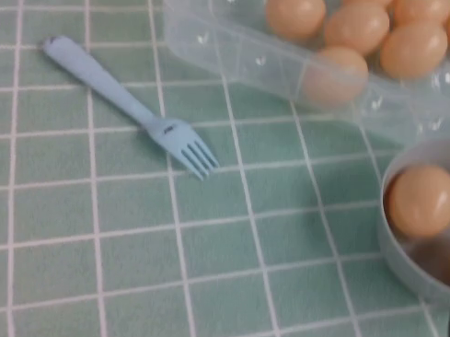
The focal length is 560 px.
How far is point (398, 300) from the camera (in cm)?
32.8
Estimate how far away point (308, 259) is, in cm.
33.5
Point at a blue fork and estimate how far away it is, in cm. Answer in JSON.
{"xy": [134, 106], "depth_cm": 36.6}
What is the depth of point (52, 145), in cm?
34.9
